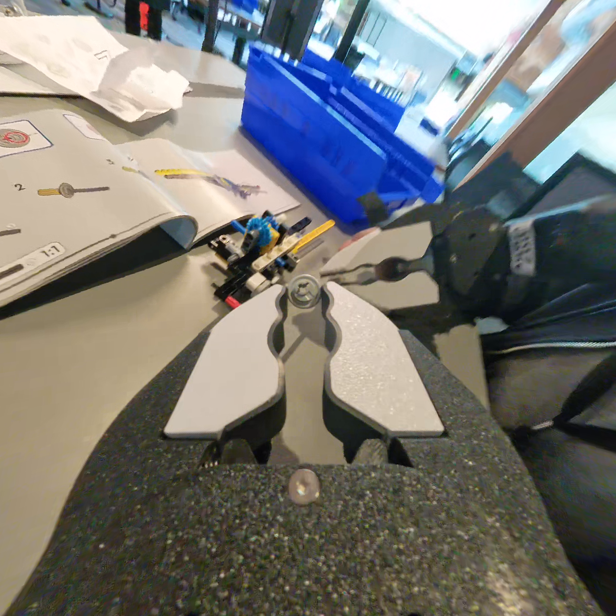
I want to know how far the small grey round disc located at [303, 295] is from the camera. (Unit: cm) 14.1 cm.
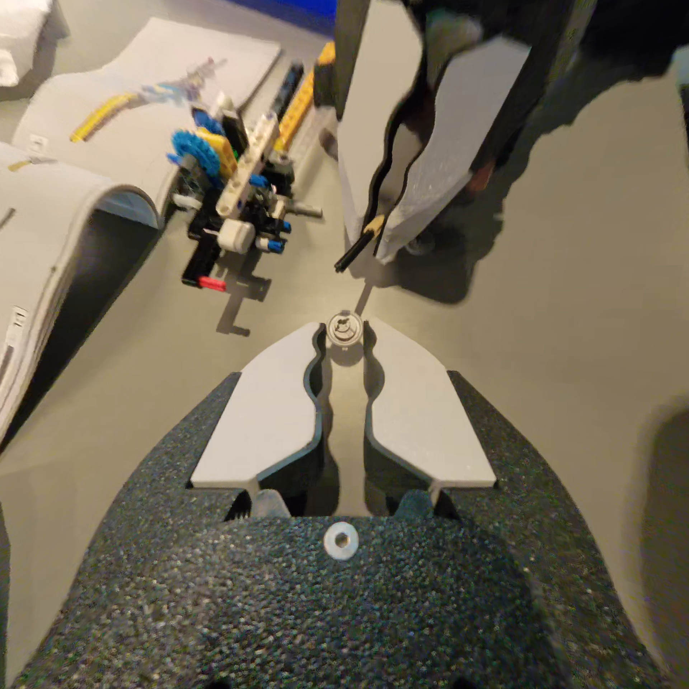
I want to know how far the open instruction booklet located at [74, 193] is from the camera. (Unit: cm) 14.9 cm.
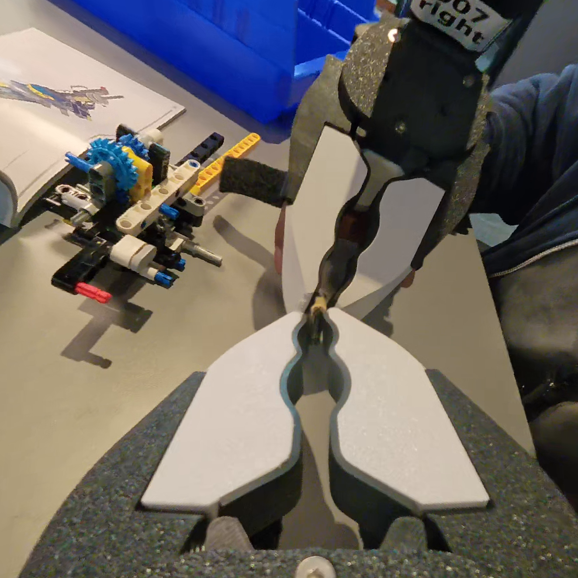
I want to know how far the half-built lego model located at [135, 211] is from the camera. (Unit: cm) 18.3 cm.
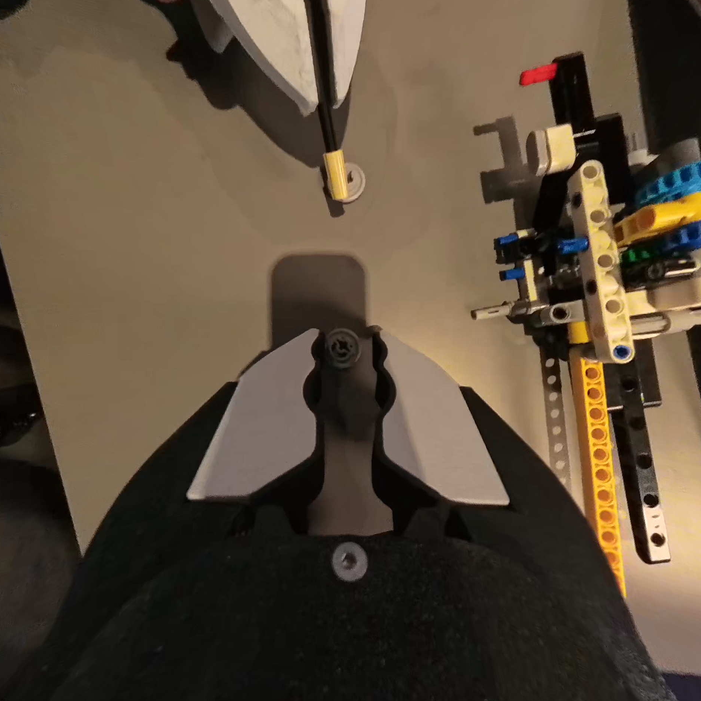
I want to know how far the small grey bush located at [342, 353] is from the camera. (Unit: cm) 14.7 cm.
